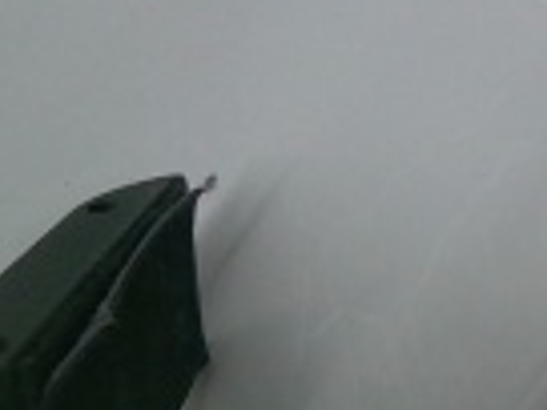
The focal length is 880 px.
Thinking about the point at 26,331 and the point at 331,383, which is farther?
the point at 331,383

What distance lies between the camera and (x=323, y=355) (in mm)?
104

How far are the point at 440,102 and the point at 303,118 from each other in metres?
0.017

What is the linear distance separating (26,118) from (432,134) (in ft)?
0.171

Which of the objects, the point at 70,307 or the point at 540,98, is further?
the point at 540,98

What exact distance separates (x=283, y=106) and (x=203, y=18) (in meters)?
0.016

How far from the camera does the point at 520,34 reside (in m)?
0.104

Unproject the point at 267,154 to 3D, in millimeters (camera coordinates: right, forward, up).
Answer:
(0, 110, 6)

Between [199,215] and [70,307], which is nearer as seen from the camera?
[70,307]

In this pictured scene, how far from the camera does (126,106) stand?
0.116 meters

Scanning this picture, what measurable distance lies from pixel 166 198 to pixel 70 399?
0.078 ft

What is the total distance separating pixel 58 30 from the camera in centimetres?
12.0

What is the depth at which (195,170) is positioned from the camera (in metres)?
0.112

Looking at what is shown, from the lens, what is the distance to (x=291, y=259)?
0.350ft

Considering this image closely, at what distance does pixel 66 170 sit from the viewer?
0.116 metres

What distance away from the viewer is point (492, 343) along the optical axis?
0.321ft

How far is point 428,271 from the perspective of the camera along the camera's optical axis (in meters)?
0.102

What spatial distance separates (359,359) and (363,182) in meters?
0.021

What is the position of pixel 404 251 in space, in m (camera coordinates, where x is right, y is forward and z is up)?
(0.016, 0.103, -0.005)

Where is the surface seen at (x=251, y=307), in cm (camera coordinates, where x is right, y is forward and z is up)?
(-0.2, 10.7, -1.2)

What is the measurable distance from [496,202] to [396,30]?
2.6 cm
